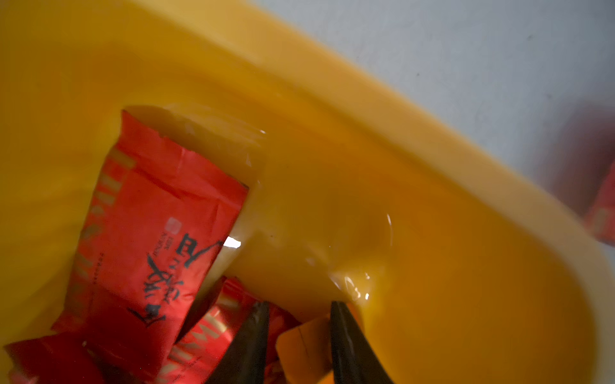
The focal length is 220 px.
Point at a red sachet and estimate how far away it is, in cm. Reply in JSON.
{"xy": [165, 207], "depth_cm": 7.4}
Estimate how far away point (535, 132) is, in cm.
9.3
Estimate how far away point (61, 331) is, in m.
0.082
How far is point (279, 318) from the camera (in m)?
0.091
